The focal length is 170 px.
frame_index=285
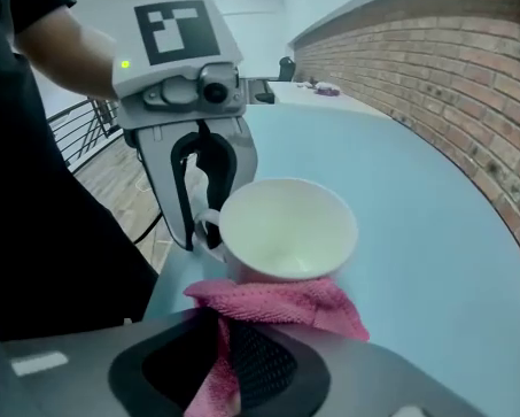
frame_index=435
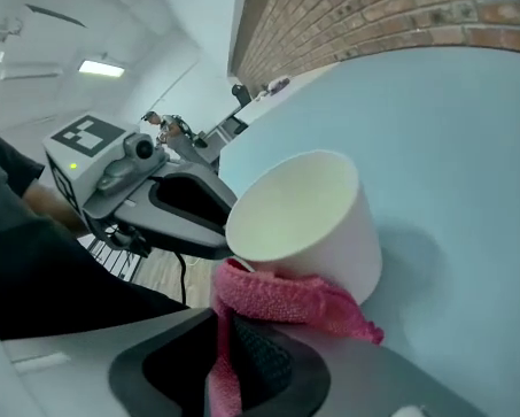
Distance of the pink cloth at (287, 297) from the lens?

Roughly 8.6 cm.

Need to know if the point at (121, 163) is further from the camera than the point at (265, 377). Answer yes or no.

Yes.

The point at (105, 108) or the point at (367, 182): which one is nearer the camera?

The point at (367, 182).

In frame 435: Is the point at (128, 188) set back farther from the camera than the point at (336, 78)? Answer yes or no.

No.

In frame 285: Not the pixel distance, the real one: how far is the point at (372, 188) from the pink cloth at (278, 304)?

Roughly 28.8 cm.

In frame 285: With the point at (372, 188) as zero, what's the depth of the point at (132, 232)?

Roughly 79.7 cm.

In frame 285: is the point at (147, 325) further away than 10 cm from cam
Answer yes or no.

No.

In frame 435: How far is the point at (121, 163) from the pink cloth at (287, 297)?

Roughly 16.2 cm.

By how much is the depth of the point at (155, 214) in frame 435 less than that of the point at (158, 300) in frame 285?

2.2 cm.

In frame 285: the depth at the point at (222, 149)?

Roughly 13.3 cm.

